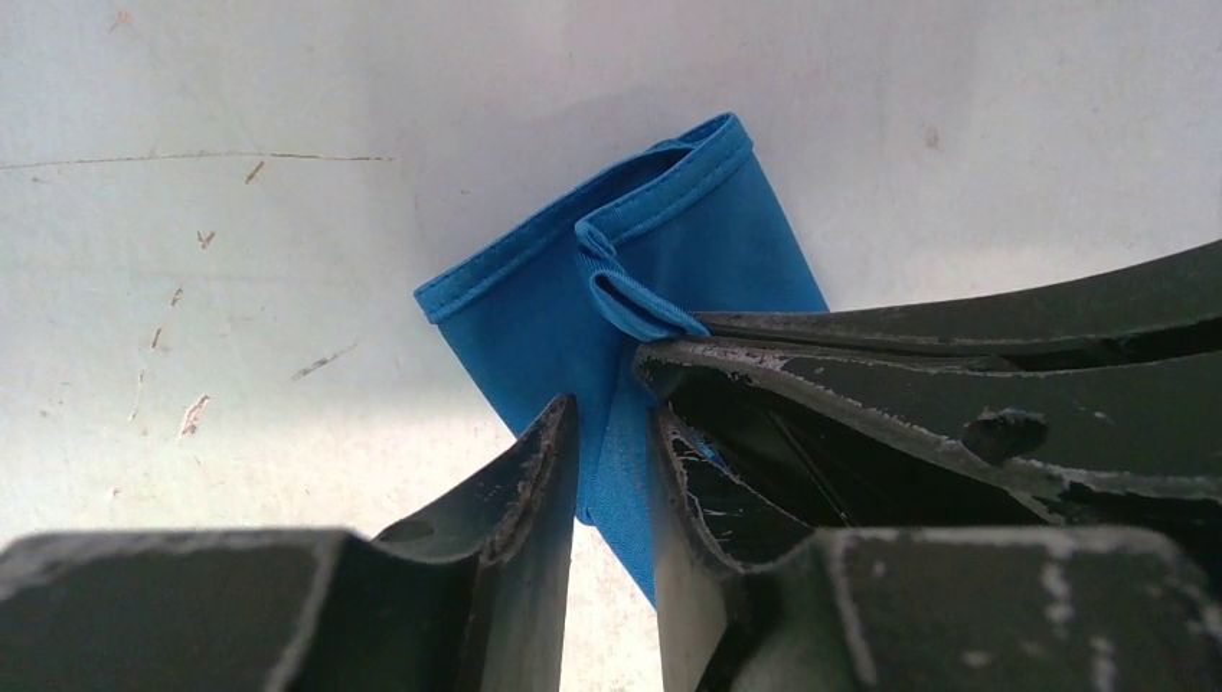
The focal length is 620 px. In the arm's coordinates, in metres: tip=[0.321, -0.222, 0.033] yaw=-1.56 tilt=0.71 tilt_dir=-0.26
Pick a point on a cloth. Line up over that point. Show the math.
Cloth: pixel (663, 244)
Going straight down, the gripper lands at: (600, 412)
Gap right in the image ≈ 0.012 m
Gap up in the image ≈ 0.042 m
Image right, in the arm's axes = (cos(yaw), sin(yaw)) = (cos(-1.56), sin(-1.56)) = (0.011, -1.000)
Image up, in the arm's axes = (-sin(yaw), cos(yaw)) = (1.000, 0.011)
Move = gap right × image right + gap up × image up = 0.012 × (0.011, -1.000) + 0.042 × (1.000, 0.011) = (0.042, -0.012) m
New position = tip + move = (0.321, -0.222) + (0.042, -0.012) = (0.363, -0.234) m
Distance to move = √(0.042² + (-0.012)²) = 0.044 m
Lined up already (within 0.02 m)? 0.044 ≥ 0.02, so no
